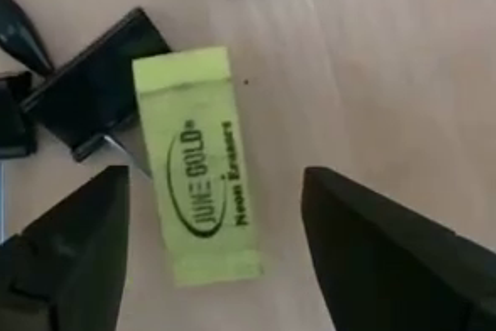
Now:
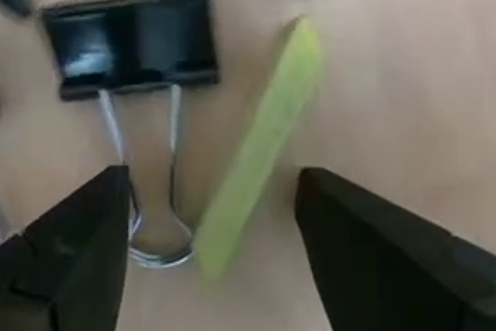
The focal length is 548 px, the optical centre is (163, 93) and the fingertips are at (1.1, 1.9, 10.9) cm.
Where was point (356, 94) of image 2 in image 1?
[310, 89]
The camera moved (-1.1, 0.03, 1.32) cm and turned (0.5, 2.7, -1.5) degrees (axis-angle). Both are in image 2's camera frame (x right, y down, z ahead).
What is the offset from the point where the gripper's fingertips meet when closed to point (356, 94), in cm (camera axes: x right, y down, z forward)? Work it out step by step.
Same point in image 1: (310, 89)
Lens distortion: small
Corrected for the turn = (310, 89) rotated by (-0.5, -2.7, 1.5) degrees = (283, 97)
Parallax in x = 283 - 356 = -73 px
Pixels from centre = 283 - 163 = 120 px
Depth = (focal length * move right - pixels from centre * move ahead) / parallax = (548 * (-1.1) - 120 * 1.32) / (-73) = (-602.8 - 158.4) / (-73) = -761.2 / (-73) = 10.4 cm
Right of the camera = (x - centre x) * depth / focal length = (356 - 163) * 10.4 / 548 = 3.7 cm
Down from the camera = (y - centre y) * depth / focal length = (94 - 93) * 10.4 / 548 = 0.0 cm
From the fingertips = (right, down, depth) - fingertips = (3.7, 0.0, 10.4) - (1.1, 1.9, 10.9) = (2.6, -1.9, -0.5) cm
If I closed now, would that point be between the fingertips? no
